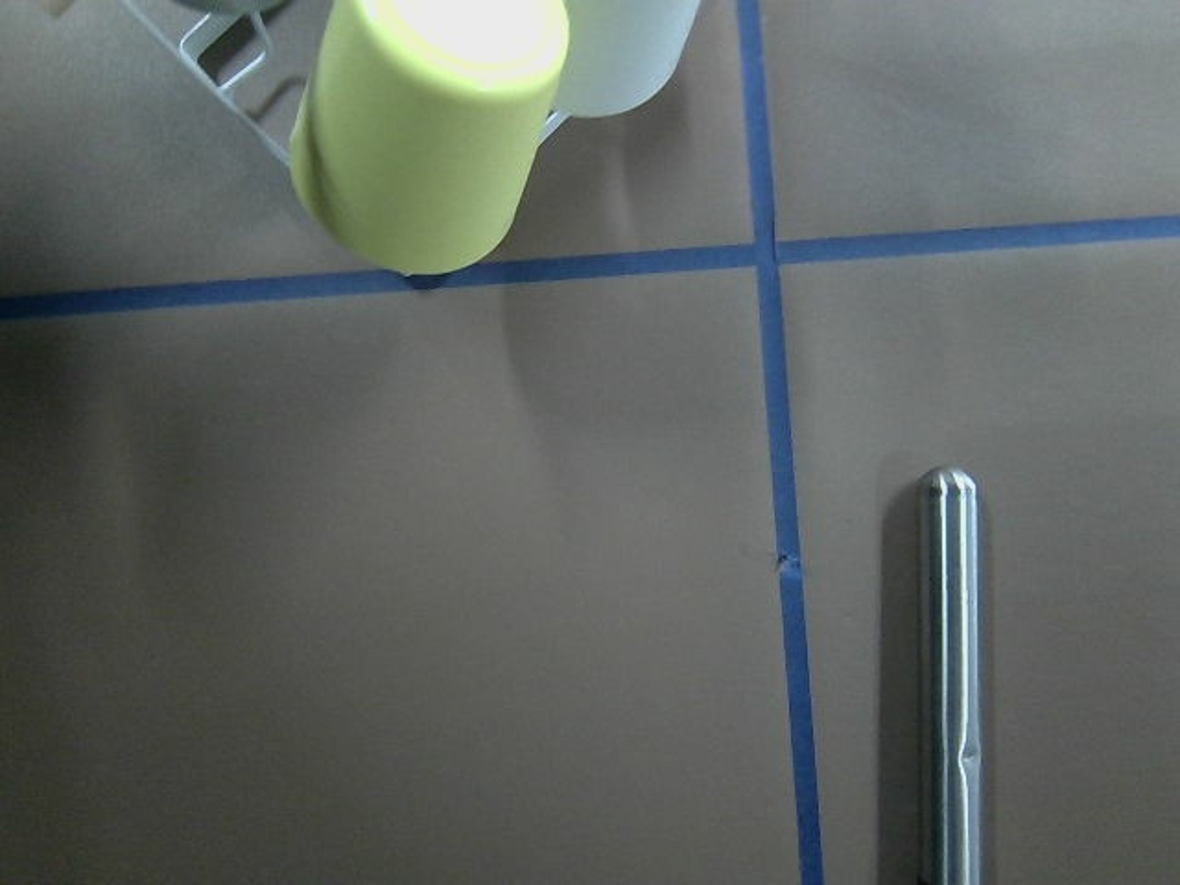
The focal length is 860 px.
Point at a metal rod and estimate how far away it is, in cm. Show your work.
Location: (952, 729)
Edges: (925, 676), (980, 676)
Apparent size = 980 - 925 = 55 px
True size ≈ 2.2 cm
Distance from the camera = focal length * true size / apparent size = 860 * 2.2 / 55 = 34.4 cm
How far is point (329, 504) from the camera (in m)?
0.361
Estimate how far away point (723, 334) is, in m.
0.364
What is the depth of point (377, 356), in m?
0.361
